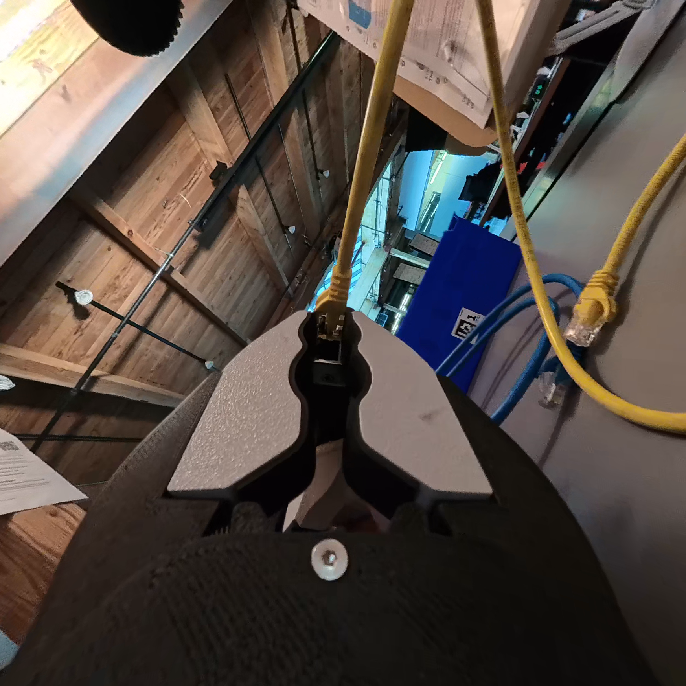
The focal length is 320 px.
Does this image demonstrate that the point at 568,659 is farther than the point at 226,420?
No

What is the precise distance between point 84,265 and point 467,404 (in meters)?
3.343

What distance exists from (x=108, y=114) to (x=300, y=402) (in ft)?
6.535

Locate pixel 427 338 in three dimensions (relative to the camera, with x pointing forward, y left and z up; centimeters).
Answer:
(39.6, -10.3, 0.6)

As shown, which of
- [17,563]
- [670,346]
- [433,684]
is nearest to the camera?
[433,684]

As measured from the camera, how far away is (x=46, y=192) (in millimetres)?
1267

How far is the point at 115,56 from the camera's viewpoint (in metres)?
1.677

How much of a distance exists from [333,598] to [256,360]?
6.7cm

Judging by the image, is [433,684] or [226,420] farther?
[226,420]

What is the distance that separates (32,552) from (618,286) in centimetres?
108.5

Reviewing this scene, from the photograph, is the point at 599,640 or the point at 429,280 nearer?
the point at 599,640

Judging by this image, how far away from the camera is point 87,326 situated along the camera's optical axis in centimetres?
277.8

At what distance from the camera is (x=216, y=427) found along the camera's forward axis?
0.076m

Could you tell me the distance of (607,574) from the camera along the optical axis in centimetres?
10.3

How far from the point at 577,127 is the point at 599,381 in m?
0.471

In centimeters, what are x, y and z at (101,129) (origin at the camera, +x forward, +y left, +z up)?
(138.5, 110.8, 97.6)

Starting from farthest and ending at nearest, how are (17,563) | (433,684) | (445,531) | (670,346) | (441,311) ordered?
(17,563) → (441,311) → (670,346) → (445,531) → (433,684)

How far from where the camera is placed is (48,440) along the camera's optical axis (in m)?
2.887

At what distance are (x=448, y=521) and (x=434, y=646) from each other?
0.068ft

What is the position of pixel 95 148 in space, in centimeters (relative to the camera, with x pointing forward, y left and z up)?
(135.1, 110.4, 86.5)

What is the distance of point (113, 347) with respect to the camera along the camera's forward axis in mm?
3123

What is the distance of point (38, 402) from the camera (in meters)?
2.637

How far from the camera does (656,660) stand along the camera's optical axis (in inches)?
3.17
